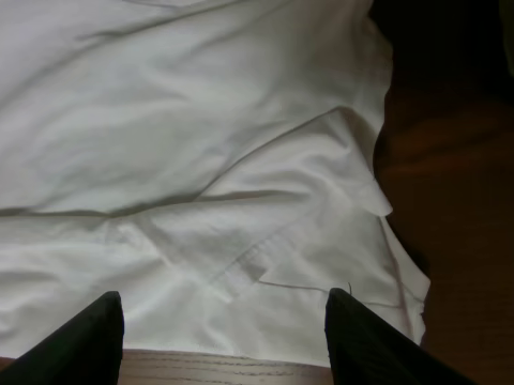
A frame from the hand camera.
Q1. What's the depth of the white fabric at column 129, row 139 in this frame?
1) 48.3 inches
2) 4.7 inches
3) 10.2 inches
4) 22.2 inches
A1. 3) 10.2 inches

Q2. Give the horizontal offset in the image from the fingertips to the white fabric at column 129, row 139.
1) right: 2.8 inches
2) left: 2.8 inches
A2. 2) left: 2.8 inches

